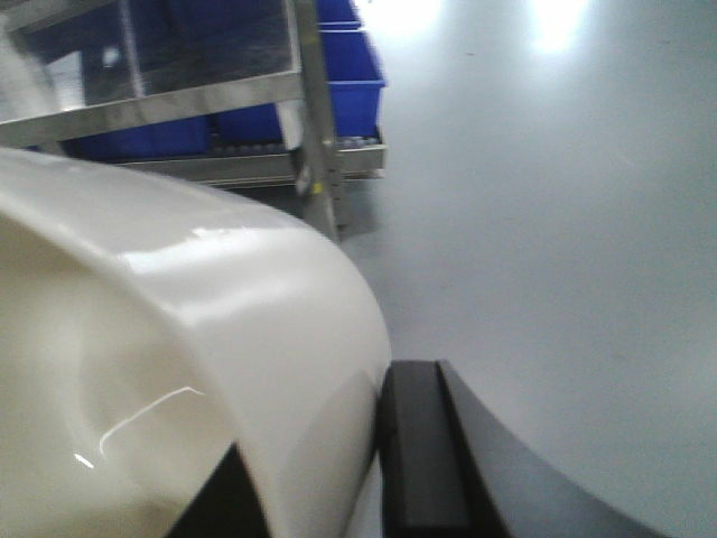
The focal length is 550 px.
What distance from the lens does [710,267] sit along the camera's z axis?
3.008 feet

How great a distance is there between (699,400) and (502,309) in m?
0.45

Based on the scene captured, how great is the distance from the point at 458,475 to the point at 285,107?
2.580 feet

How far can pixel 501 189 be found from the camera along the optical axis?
160.5 cm

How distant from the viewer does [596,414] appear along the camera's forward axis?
118.4 cm

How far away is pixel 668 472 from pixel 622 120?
1.17m

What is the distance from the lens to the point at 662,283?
4.614 ft

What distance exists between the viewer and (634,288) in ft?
4.56

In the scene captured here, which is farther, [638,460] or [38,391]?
[638,460]

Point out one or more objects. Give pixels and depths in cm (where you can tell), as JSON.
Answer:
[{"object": "roller level", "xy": [252, 150]}, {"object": "white bin", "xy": [191, 325], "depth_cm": 7.6}]

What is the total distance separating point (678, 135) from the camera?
1805mm

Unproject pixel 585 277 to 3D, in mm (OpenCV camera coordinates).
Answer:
(580, 71, 1411)

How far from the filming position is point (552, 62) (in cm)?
211.0

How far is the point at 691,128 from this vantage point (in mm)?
1826

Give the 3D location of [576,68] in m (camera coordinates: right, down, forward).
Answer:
(0.824, -0.678, 2.090)

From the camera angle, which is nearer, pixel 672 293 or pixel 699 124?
pixel 672 293

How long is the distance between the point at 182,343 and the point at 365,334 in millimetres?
51

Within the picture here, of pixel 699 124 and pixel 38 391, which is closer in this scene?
pixel 38 391
